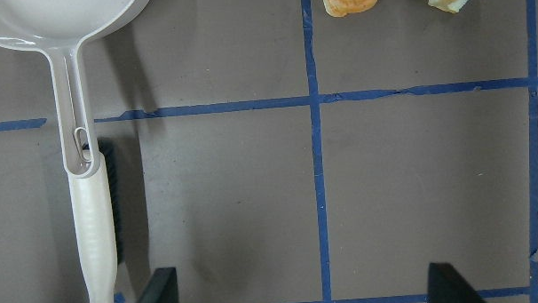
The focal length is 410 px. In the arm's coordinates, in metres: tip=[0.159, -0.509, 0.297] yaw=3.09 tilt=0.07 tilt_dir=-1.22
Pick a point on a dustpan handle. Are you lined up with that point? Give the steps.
Dustpan handle: at (67, 64)
Going straight down, the gripper lands at: (288, 164)
Error right in the picture ~ -0.210 m
Error up in the picture ~ 0.111 m
Picture right, in the arm's axes = (cos(yaw), sin(yaw)) = (cos(3.09), sin(3.09)) = (-0.999, 0.052)
Picture up, in the arm's axes = (-sin(yaw), cos(yaw)) = (-0.052, -0.999)
Move = error right * picture right + error up * picture up = -0.210 * (-0.999, 0.052) + 0.111 * (-0.052, -0.999) = (0.204, -0.122) m
Target = tip + move = (0.159, -0.509) + (0.204, -0.122) = (0.363, -0.631) m
Distance to move = sqrt(0.204**2 + (-0.122)**2) = 0.238 m
Lined up (within 0.02 m)? 0.238 >= 0.02, so no
